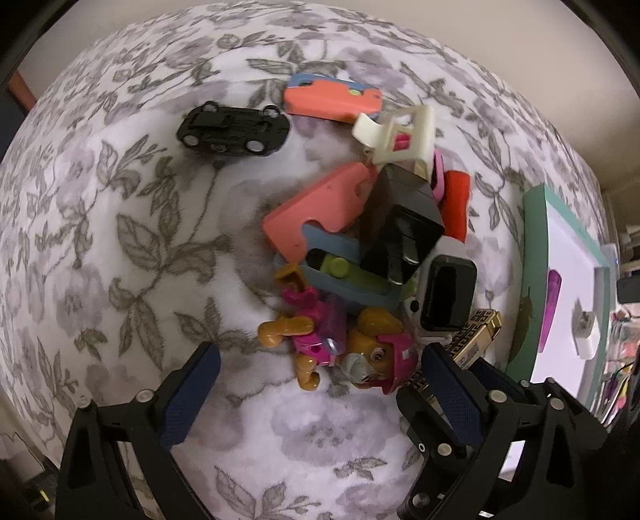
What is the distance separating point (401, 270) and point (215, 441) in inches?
5.87

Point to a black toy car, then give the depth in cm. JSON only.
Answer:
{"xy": [234, 130], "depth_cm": 12.6}

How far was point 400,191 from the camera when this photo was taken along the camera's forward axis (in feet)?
0.326

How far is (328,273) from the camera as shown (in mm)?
126

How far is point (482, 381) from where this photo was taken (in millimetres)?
125

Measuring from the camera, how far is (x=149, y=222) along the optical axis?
0.438 ft

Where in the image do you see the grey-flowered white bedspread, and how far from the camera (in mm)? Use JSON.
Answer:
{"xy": [120, 240], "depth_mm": 129}

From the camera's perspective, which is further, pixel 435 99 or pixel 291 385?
pixel 435 99

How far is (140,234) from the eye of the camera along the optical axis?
13.2 centimetres

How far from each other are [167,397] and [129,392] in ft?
0.319

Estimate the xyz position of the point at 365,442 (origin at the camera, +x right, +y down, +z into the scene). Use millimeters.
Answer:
(30, 108, 130)

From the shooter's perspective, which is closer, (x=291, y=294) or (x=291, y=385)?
(x=291, y=294)

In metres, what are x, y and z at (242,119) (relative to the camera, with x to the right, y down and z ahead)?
(-0.048, -0.098, 0.127)

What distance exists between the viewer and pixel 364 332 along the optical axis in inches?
4.46

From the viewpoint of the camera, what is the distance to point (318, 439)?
0.128 m

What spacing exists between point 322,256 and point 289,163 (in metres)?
0.071

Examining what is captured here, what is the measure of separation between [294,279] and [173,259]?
0.083 meters

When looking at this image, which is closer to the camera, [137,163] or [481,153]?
[137,163]

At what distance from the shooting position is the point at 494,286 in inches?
6.11
